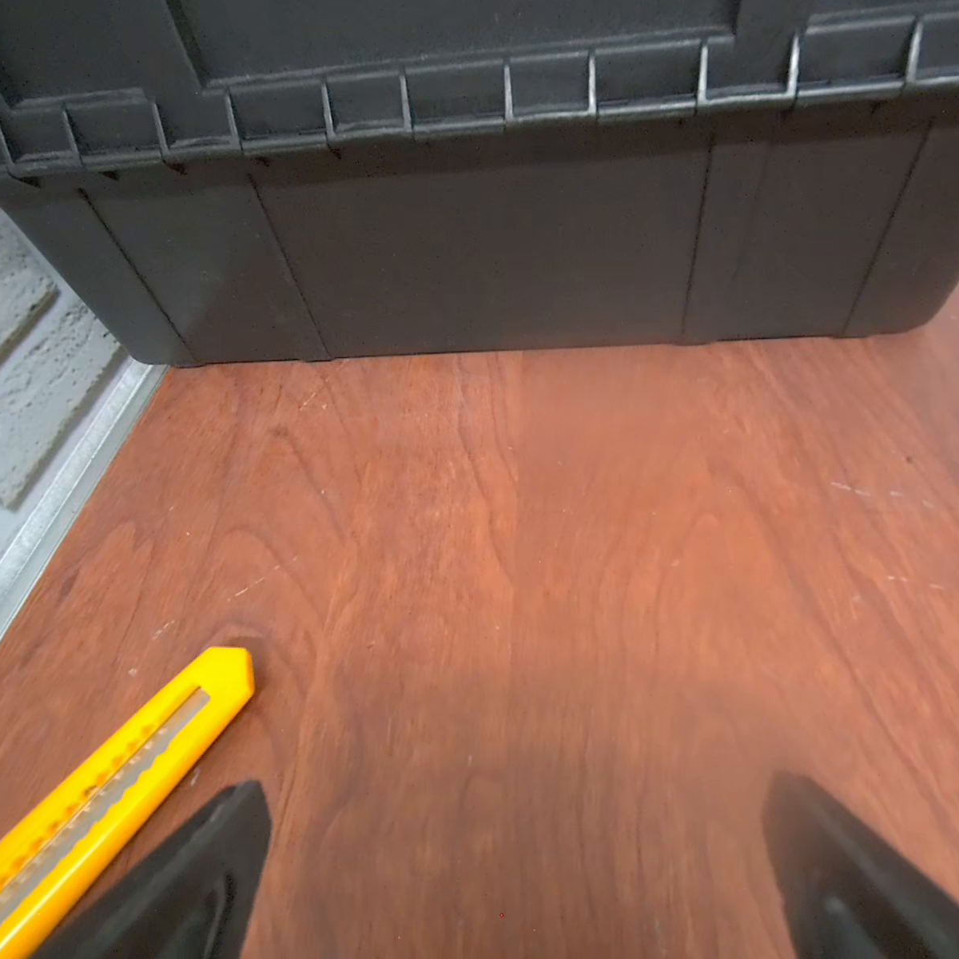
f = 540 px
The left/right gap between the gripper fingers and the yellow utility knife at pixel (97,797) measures 12.5 centimetres to the left.
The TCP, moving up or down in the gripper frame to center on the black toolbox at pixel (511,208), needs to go 8.6 centimetres up.
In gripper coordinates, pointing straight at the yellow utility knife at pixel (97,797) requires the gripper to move down.
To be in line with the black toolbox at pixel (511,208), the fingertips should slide 0.3 centimetres to the left.
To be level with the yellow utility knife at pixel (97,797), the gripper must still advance 4.1 centimetres.
